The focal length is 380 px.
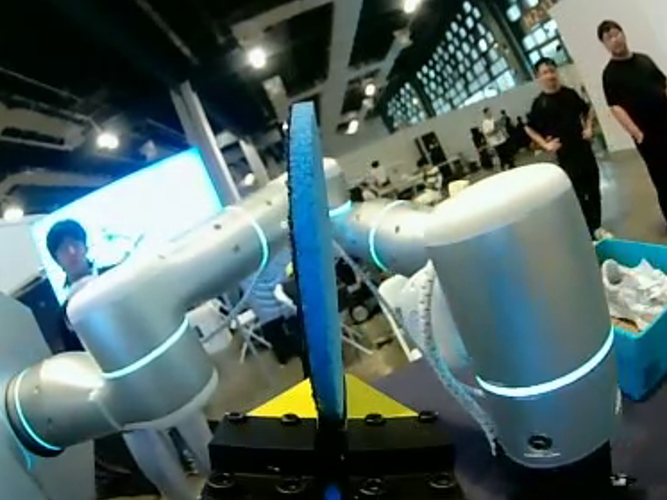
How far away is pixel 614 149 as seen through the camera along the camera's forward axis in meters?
4.768

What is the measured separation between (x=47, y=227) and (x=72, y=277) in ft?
1.129

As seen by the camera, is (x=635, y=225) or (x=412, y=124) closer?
(x=635, y=225)

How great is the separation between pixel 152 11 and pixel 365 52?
424.2 centimetres

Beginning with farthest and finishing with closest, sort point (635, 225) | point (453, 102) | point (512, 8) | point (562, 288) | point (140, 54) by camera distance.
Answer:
point (453, 102) > point (512, 8) > point (140, 54) > point (635, 225) > point (562, 288)

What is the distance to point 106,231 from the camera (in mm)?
1689

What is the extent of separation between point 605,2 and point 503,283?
5891 millimetres

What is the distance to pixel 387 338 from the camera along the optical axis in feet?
10.456

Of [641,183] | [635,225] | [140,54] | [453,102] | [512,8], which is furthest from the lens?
[453,102]

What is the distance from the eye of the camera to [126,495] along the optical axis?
6.807 feet

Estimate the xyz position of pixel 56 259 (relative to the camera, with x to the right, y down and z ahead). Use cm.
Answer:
(-132.3, 5.7, 144.5)

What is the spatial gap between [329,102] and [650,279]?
22.638ft

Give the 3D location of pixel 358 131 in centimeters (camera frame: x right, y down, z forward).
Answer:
(48.1, -228.3, 697.7)

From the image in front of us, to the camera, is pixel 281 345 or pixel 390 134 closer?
pixel 281 345

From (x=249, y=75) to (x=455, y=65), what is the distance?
4.017m

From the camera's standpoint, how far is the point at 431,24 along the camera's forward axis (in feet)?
21.355

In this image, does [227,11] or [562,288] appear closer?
[562,288]

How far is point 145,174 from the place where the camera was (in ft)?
5.791

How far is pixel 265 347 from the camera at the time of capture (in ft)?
14.194

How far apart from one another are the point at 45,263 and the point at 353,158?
19.042ft

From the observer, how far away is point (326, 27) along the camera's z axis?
5705mm

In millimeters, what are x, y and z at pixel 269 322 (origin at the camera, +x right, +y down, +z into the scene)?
(-656, 741, 3763)

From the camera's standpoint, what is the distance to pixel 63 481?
1.154ft
